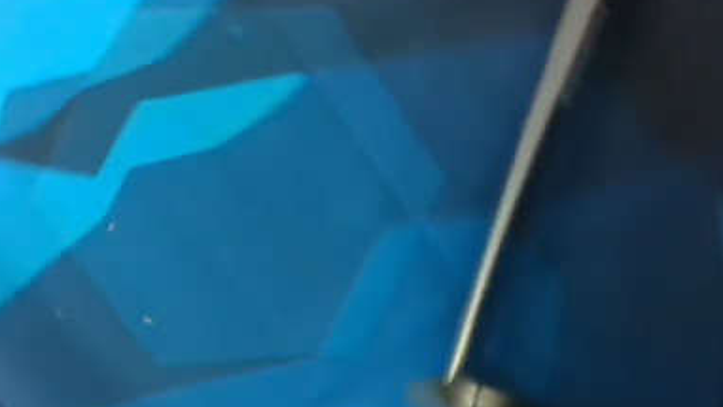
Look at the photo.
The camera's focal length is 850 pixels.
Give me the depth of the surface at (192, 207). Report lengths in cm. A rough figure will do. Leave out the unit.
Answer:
40
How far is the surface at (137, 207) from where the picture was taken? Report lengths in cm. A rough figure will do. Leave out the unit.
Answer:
40
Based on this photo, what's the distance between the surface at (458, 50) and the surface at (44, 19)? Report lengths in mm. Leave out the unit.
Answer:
194
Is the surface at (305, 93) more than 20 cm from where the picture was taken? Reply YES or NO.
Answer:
YES
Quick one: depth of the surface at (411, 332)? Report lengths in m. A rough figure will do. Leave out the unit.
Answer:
0.42
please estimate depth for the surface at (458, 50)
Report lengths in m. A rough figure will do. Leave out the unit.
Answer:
0.42
